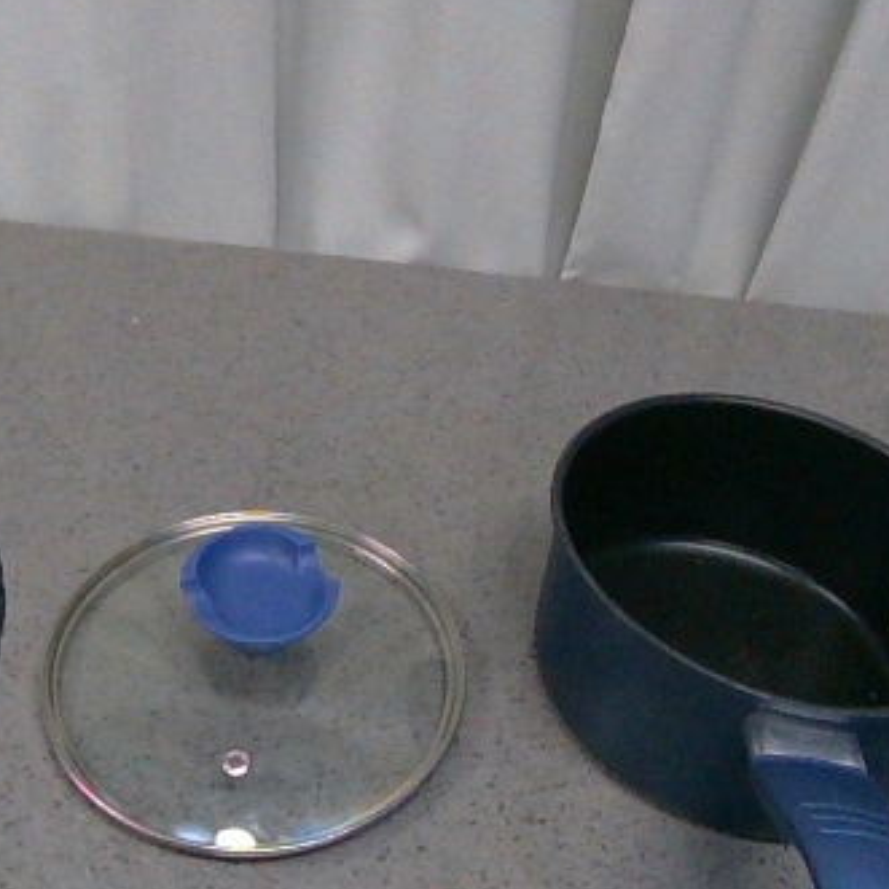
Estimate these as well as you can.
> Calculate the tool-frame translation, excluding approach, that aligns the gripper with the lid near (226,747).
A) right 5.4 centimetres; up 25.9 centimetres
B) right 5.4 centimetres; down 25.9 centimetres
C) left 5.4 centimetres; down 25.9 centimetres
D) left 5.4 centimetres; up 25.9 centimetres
C
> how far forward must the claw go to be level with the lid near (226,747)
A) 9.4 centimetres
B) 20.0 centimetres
B
